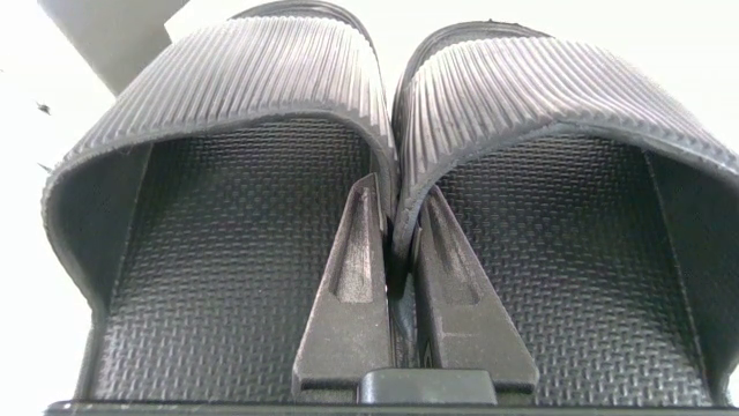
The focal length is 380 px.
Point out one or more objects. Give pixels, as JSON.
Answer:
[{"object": "black slippers", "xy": [231, 301]}]

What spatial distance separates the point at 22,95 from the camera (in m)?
0.476

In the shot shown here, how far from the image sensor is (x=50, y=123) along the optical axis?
1.666 feet
